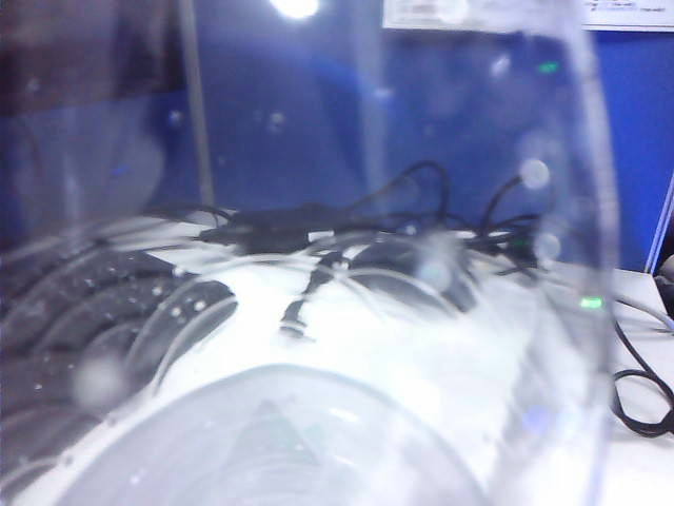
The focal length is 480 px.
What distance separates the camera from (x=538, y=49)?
49.0 centimetres

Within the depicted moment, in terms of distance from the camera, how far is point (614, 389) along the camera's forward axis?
335 mm

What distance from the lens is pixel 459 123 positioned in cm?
54.5

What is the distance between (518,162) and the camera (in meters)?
0.531

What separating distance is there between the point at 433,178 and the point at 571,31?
202mm

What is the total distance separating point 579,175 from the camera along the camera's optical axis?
0.509 meters

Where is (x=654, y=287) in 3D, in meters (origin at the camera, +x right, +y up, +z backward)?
(0.307, -0.033, -0.479)

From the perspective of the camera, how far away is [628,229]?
501mm

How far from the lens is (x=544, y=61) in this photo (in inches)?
19.32

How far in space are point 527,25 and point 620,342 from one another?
321 millimetres

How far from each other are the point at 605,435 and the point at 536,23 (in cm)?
39.4

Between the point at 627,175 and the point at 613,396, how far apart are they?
0.259 meters

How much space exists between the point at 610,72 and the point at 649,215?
0.148 meters

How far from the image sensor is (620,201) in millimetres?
497

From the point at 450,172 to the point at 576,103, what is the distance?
0.481 feet

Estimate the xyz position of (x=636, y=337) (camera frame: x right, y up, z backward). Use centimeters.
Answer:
(24.1, -6.9, -39.8)

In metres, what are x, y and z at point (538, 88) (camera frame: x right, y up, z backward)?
(0.201, 0.173, -0.501)

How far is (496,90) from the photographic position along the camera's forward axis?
51.8cm
